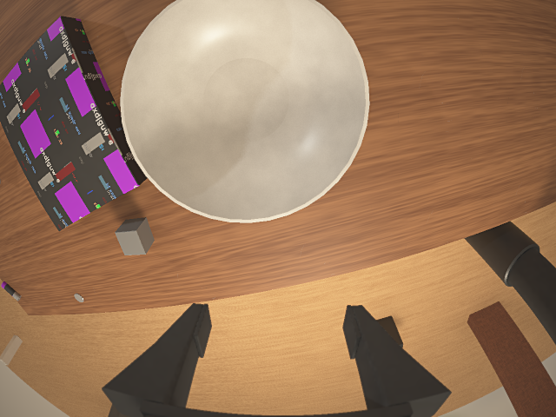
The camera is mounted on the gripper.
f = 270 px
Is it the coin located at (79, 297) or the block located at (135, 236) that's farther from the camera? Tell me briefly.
The coin is deeper.
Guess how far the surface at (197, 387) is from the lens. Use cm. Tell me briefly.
Roughly 182.3 centimeters.
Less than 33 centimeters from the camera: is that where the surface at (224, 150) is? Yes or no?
Yes.
